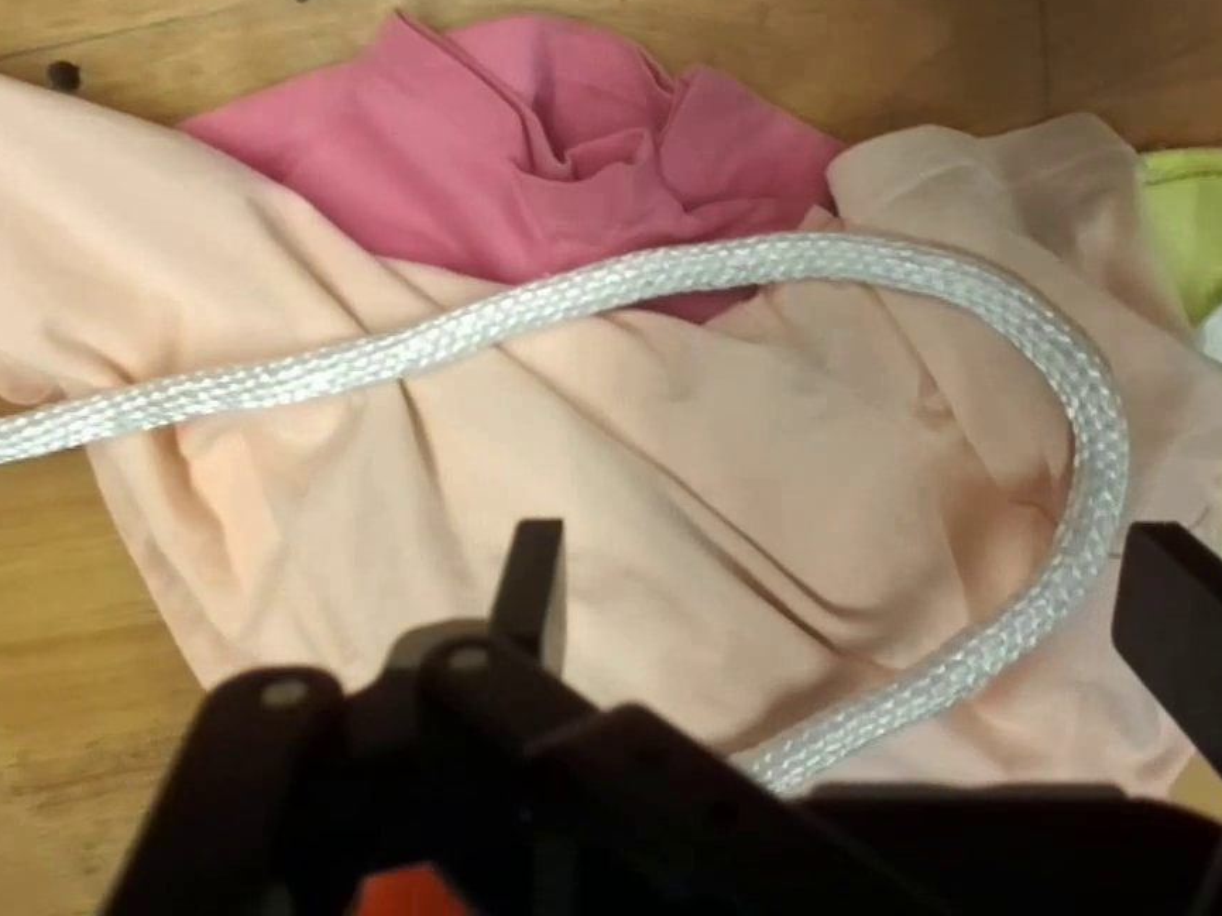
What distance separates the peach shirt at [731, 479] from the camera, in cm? 28.5 centimetres
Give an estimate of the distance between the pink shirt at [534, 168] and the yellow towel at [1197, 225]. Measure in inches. 8.0 inches
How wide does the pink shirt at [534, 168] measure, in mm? 76 millimetres
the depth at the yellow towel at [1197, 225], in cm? 31.8 centimetres
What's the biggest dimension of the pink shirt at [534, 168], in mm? 166 millimetres
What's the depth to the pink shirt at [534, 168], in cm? 28.5 centimetres
